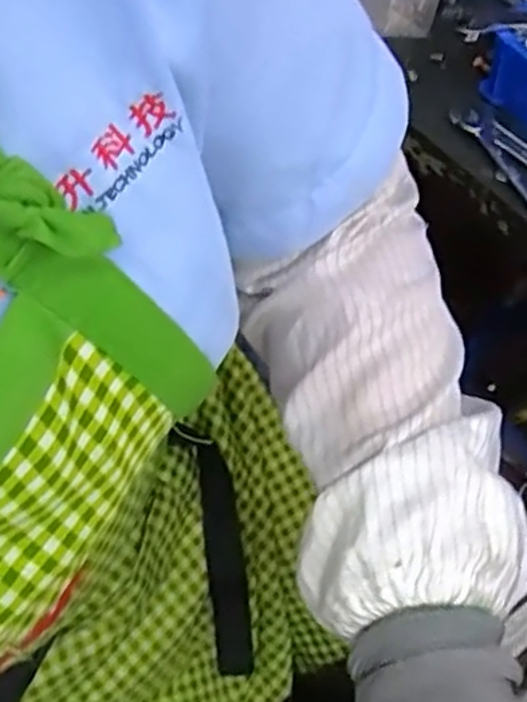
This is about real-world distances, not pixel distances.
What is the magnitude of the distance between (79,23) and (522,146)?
42.2 cm

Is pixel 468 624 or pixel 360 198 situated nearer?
pixel 468 624

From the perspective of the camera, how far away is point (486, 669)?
0.277 metres

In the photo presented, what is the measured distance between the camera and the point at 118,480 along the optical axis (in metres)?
0.273

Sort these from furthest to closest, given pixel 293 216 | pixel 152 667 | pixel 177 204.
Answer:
pixel 152 667, pixel 293 216, pixel 177 204

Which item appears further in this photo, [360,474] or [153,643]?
[153,643]

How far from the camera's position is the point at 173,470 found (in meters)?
0.488

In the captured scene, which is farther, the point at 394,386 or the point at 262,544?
the point at 262,544

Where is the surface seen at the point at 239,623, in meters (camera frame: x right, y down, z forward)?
(-0.015, 0.181, 0.544)

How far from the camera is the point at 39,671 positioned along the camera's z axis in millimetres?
446

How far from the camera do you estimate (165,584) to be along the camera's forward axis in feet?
1.679

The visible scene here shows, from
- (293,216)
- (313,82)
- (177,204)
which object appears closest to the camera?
(177,204)

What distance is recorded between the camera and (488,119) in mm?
555

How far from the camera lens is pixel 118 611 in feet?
1.482

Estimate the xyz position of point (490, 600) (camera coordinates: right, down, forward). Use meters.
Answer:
(0.083, 0.091, 0.291)

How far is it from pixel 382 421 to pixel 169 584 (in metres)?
0.256

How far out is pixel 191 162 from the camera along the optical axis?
0.232m

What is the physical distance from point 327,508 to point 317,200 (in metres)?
0.121

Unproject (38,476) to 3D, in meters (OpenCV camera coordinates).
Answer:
(-0.064, 0.035, 0.228)

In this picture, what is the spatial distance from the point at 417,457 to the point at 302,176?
4.56 inches

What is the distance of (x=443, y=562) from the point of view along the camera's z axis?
278 mm

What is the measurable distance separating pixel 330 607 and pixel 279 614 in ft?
0.890

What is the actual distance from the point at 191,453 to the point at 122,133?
0.316 metres
